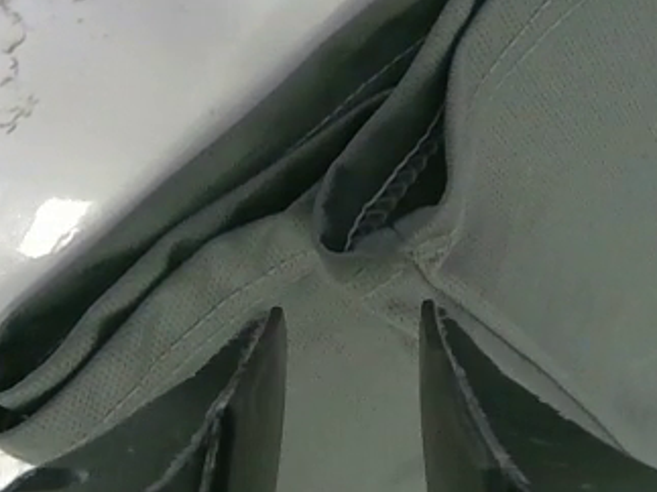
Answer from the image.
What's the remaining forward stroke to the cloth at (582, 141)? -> ~5.5 centimetres.
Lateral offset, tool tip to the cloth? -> Right by 5.5 centimetres.
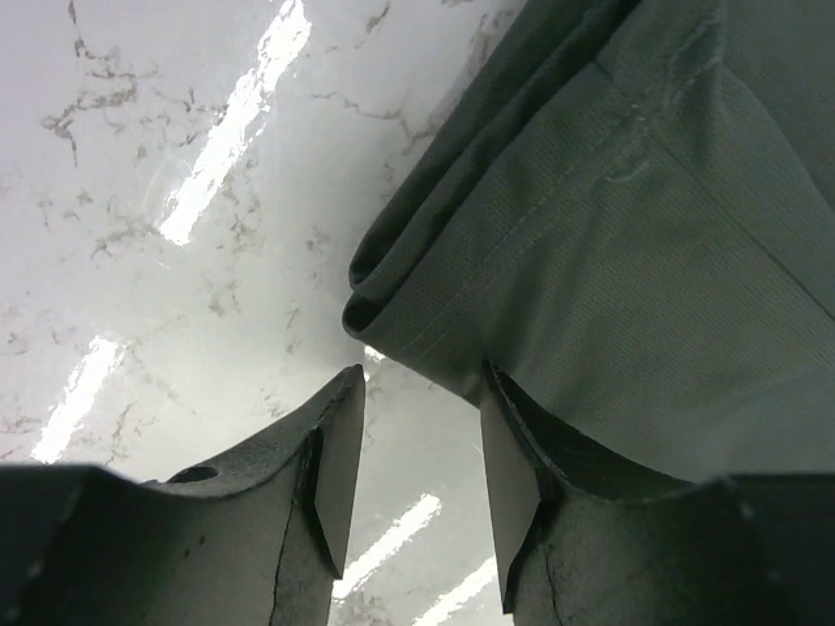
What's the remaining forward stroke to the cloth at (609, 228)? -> ~2.2 centimetres.
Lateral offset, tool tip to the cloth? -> Right by 5.0 centimetres.
